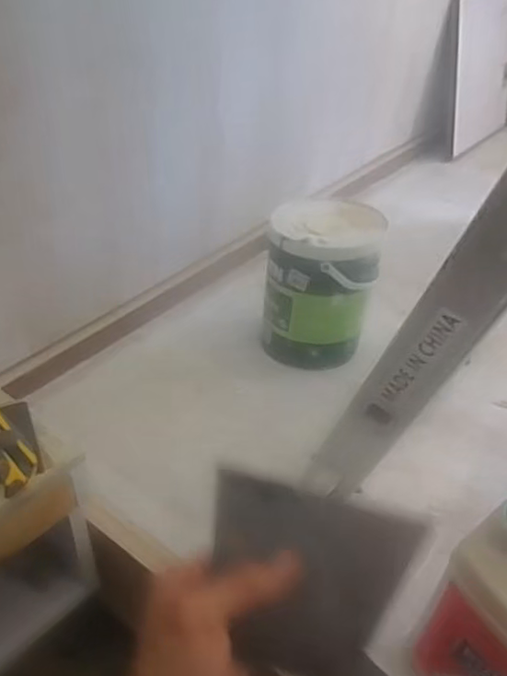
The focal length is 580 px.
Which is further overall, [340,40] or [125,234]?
[340,40]

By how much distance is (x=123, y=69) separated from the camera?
2.931 ft

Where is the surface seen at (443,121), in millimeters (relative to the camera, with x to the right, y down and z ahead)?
(476, -547, 1815)

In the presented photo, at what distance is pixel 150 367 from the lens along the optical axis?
39.55 inches

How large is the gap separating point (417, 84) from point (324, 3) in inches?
21.77

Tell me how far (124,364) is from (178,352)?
10.0 centimetres

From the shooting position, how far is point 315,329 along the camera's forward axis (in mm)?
977

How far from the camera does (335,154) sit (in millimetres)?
1496

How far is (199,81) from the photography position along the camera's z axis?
103.4cm

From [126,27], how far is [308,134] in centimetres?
57.6

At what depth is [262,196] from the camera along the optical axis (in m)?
1.307

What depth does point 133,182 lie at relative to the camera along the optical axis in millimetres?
978

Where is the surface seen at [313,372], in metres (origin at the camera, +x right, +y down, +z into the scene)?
(0.089, 0.067, 0.995)

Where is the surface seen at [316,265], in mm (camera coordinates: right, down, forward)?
(80, -92, 899)

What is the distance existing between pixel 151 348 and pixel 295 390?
27.2cm

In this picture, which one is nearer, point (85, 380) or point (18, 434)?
point (18, 434)

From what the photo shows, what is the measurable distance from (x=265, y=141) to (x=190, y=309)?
0.371 meters

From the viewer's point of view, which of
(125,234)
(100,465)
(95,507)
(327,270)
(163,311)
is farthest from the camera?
(163,311)

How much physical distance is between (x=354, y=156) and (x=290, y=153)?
28.8cm

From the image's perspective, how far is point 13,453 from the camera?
501 millimetres

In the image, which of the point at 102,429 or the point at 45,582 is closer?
the point at 45,582

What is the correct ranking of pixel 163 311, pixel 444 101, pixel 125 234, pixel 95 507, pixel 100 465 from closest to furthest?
pixel 95 507 < pixel 100 465 < pixel 125 234 < pixel 163 311 < pixel 444 101

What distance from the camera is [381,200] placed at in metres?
1.619
